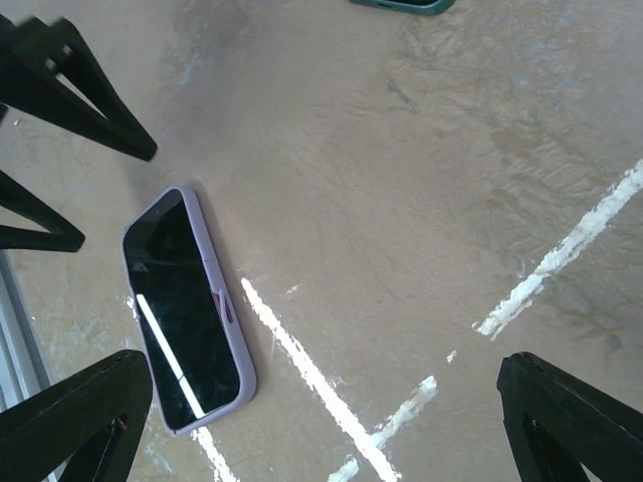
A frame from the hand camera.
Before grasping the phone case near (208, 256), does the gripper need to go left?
Yes

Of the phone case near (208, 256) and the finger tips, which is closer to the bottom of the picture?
The finger tips are closer to the bottom edge than the phone case near (208, 256).

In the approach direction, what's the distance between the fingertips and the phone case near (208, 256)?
That'd be 0.144 metres.

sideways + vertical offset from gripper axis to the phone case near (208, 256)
The gripper should go 0.073 metres to the left and 0.046 metres down.

